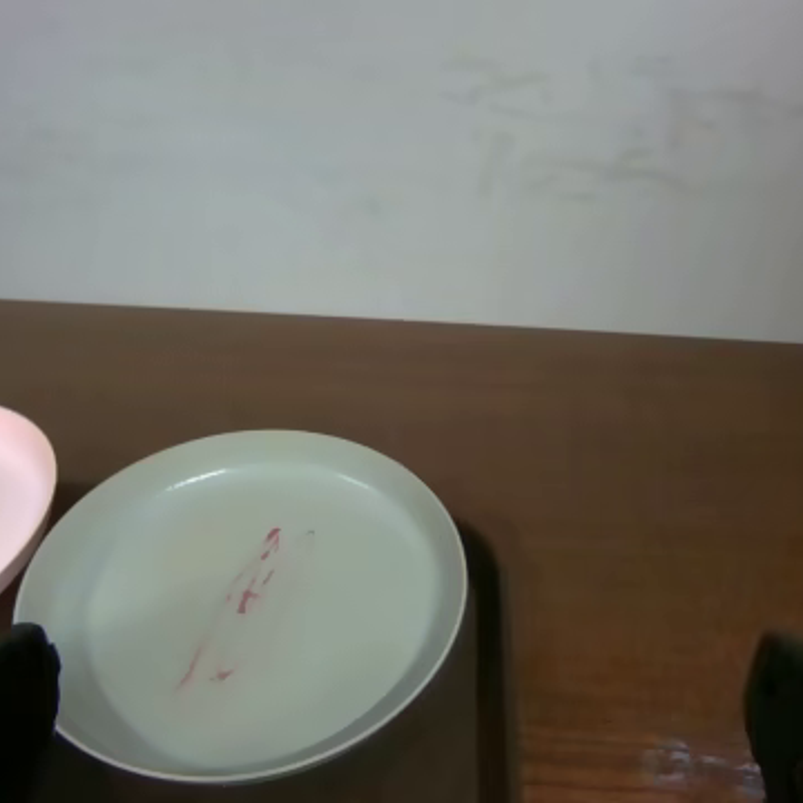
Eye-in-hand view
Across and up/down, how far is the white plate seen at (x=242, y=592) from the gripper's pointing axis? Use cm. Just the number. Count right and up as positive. (-7.1, -14.2)
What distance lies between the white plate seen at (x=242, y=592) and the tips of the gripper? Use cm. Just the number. 24.5
